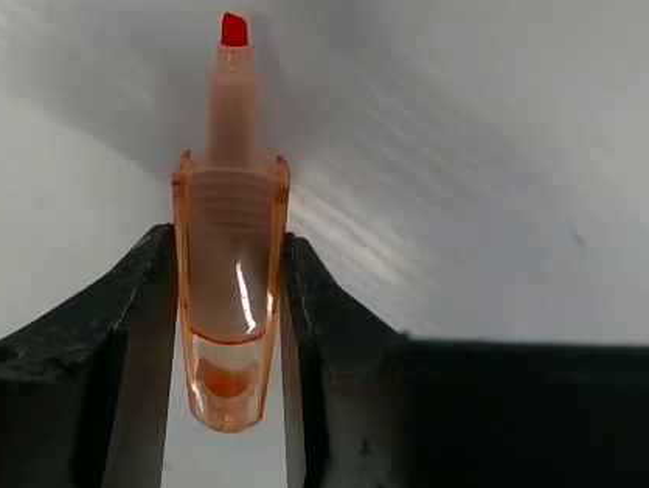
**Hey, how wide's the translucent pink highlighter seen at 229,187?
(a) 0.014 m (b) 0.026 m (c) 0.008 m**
b

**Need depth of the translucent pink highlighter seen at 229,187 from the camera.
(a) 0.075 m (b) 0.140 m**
b

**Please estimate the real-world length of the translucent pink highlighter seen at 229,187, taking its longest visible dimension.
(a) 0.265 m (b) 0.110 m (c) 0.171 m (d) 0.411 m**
b

